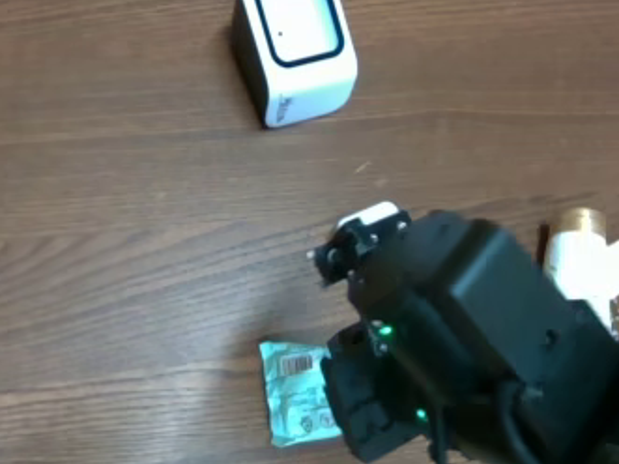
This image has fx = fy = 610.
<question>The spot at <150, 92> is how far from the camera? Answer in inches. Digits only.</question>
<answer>22.2</answer>
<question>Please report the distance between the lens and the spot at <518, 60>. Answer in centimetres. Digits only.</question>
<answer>69.7</answer>
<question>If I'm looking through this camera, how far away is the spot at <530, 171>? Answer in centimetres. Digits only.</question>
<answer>64.7</answer>
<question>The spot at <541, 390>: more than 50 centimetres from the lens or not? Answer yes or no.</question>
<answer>No</answer>
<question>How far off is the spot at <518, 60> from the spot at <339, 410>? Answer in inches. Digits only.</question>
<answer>20.0</answer>
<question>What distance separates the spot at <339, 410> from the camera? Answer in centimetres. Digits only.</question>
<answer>33.3</answer>
